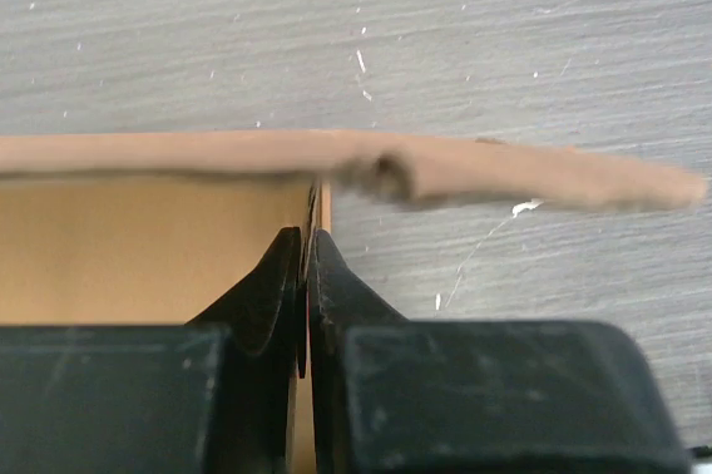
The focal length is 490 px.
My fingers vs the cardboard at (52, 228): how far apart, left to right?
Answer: Close to 0.165 m to the left.
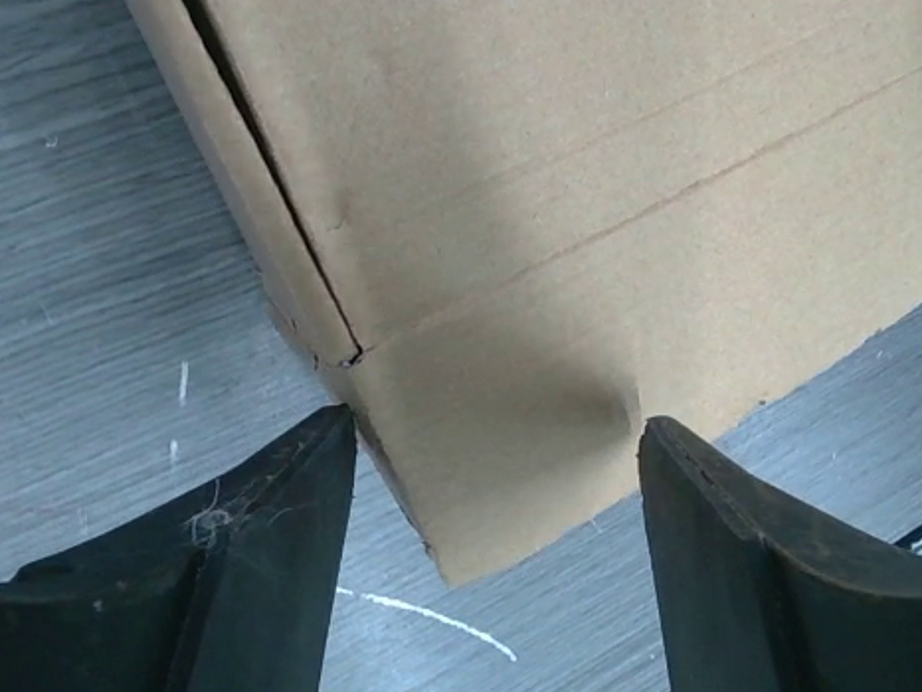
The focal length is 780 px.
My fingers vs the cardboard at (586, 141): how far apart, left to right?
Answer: Close to 0.017 m to the right.
